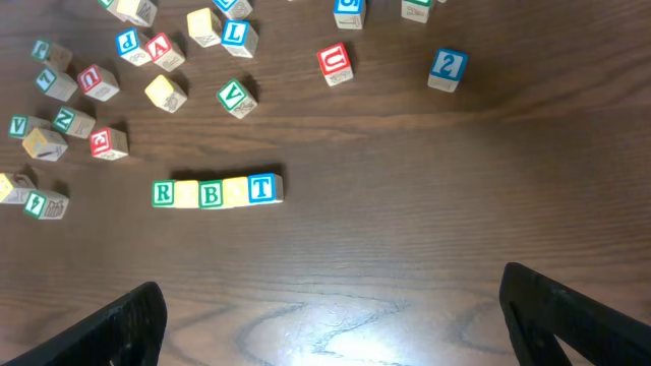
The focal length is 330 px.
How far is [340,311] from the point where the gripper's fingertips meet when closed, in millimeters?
281

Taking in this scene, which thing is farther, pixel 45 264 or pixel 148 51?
pixel 45 264

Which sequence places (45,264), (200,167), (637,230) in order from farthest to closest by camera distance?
(45,264), (200,167), (637,230)

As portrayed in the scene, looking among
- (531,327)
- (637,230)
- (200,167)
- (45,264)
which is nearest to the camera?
(531,327)

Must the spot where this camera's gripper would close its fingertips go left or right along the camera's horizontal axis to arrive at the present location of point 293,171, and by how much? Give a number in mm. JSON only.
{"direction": "left", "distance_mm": 33}

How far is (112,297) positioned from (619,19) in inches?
25.52

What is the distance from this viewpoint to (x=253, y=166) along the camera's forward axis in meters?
0.39

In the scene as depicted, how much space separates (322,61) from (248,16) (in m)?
0.14

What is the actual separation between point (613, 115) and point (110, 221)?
58.3 centimetres

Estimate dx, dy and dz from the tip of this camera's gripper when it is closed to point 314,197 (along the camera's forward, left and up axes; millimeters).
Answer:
(279, 8, 17)

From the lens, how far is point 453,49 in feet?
1.18

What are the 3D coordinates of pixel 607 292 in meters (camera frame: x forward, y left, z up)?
(0.304, -0.265, -0.103)

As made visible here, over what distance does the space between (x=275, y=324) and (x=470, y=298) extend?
0.21 metres

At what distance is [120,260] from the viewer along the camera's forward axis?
1.373 feet

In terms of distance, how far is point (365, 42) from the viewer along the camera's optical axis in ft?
1.25

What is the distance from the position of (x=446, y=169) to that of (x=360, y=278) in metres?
0.15

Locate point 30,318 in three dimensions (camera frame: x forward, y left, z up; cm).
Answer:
(43.8, 39.1, -18.4)

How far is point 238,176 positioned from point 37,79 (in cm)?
31.6

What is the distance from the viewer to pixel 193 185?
0.37 meters

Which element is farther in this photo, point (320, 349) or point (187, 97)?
point (187, 97)

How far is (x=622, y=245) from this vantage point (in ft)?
1.00

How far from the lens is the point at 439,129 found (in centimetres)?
35.3

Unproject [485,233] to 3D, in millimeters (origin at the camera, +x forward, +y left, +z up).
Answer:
(332, -165, -52)

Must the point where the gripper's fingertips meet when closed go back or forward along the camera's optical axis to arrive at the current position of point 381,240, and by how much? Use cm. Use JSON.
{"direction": "forward", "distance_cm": 25.8}

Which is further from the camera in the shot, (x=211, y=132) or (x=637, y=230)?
(x=211, y=132)

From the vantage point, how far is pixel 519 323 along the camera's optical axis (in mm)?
86

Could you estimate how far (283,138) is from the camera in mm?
389
